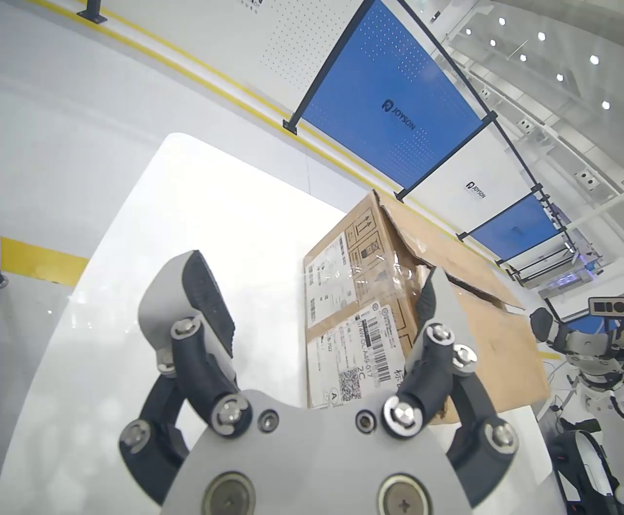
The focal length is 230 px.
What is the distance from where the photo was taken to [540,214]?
2.98 meters

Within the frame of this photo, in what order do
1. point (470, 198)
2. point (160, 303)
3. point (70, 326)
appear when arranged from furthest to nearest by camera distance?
1. point (470, 198)
2. point (70, 326)
3. point (160, 303)

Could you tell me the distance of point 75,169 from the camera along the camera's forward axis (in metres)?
0.79

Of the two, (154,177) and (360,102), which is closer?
(154,177)

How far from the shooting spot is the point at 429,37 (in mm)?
1556

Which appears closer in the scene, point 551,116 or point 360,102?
point 360,102

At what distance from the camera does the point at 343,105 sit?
194.4 cm

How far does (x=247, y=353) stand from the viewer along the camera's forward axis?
25.8 centimetres

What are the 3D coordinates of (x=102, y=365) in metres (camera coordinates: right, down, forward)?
(-0.179, 0.089, 0.182)

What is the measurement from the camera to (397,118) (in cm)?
202.8

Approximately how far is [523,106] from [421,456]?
6.68 meters

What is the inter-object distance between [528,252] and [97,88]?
543.9cm

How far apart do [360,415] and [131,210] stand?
31.9 centimetres

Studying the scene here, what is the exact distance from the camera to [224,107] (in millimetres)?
1643

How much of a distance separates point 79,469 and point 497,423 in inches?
10.04

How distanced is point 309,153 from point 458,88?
4.561ft

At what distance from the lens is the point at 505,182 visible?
2.60 meters

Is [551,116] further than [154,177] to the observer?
Yes

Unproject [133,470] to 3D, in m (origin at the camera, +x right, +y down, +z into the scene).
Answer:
(-0.050, 0.058, 0.057)

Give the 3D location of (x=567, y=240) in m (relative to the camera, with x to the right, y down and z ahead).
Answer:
(3.976, -0.274, 3.452)

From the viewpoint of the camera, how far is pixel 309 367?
0.28 m

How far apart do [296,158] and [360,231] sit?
178.3 cm

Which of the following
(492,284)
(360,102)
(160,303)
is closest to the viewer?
(160,303)
